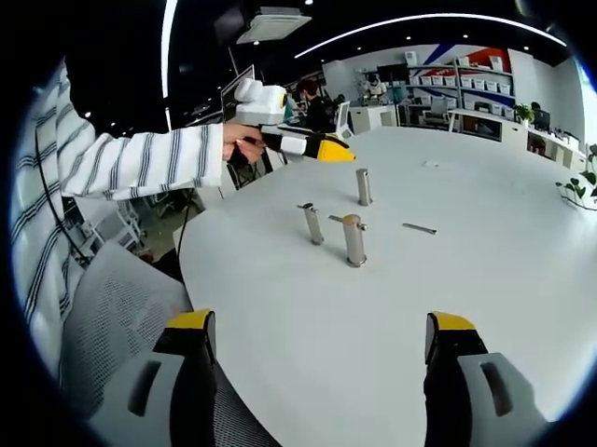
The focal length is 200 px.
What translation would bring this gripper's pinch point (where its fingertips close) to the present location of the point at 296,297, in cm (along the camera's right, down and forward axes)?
(-2.0, 1.9, 9.3)

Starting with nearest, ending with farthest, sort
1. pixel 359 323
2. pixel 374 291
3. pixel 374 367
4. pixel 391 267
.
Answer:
pixel 374 367, pixel 359 323, pixel 374 291, pixel 391 267

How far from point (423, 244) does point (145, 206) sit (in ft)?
17.76

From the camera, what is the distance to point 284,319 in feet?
0.64

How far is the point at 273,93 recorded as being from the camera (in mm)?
230

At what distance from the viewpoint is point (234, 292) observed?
244 millimetres

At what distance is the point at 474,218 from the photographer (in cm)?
23.8

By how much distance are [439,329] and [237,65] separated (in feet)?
3.56

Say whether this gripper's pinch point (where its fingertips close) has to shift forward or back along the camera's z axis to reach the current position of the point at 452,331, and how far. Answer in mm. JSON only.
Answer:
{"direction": "back", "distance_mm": 60}

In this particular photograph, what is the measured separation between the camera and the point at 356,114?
311.5cm

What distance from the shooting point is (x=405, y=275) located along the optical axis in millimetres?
203

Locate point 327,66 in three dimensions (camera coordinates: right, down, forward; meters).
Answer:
(0.516, -4.621, 4.235)

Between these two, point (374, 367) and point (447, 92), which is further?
point (447, 92)

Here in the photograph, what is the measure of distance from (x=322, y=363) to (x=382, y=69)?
479.7 centimetres

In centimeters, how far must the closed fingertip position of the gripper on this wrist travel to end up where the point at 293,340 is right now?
7.3

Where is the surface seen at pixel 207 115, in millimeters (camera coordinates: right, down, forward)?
(-2526, -2789, 3812)

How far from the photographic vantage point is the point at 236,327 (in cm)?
19.7

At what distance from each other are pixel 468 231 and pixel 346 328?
0.23 meters

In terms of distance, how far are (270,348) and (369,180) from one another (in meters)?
0.39

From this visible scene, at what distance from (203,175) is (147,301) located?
0.21 meters

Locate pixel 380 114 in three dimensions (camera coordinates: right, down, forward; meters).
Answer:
(1.372, -2.225, 3.222)

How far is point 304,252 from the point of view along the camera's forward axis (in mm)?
280

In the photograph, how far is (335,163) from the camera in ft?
1.89

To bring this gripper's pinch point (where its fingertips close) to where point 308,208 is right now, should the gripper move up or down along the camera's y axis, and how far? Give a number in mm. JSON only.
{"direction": "up", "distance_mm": 87}

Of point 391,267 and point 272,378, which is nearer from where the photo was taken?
point 272,378

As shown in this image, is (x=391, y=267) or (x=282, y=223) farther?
(x=282, y=223)

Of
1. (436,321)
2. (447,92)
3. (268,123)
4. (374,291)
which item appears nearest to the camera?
(436,321)
